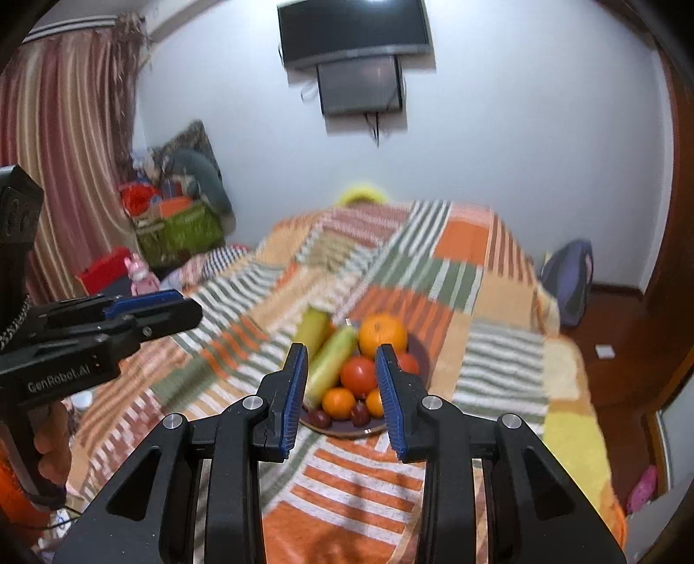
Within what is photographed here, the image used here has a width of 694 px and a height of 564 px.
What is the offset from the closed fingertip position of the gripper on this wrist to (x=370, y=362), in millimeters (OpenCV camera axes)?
(35, 49, 170)

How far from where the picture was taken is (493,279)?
0.46 m

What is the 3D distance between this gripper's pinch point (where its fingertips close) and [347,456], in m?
0.17

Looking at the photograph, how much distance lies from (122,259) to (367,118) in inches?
50.29

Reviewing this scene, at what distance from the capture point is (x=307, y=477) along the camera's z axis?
0.708 ft

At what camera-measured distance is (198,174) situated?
1354mm

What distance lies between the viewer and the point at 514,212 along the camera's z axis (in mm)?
1145

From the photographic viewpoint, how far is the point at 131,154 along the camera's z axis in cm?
136.5

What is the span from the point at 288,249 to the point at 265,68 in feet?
3.98

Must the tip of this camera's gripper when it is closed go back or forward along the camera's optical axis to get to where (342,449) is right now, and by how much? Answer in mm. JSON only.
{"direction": "forward", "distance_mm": 116}

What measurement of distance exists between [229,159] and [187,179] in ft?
0.95

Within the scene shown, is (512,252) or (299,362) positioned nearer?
(299,362)

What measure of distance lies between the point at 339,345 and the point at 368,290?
193 mm

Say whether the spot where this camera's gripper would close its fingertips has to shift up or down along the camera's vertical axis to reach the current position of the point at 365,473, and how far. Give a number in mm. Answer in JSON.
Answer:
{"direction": "down", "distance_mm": 143}

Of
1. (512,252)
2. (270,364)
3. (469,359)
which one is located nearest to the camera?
(469,359)

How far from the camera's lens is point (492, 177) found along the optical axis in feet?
3.58

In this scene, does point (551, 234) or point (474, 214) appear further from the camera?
point (551, 234)

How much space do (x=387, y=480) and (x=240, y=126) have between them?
1674mm

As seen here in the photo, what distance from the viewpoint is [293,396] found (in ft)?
0.28

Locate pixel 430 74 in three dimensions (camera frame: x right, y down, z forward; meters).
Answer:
(0.426, -0.992, 0.902)

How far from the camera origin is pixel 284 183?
4.690 feet

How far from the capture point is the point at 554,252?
116.3 centimetres

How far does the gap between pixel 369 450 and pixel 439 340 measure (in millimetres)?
188

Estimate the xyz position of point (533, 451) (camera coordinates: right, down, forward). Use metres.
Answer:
(0.053, 0.045, 0.048)

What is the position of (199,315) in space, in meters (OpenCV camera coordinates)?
(-0.081, 0.016, 0.140)

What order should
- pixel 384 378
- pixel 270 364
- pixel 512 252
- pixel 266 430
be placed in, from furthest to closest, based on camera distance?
pixel 512 252
pixel 270 364
pixel 384 378
pixel 266 430

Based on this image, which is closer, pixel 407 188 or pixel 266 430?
pixel 266 430
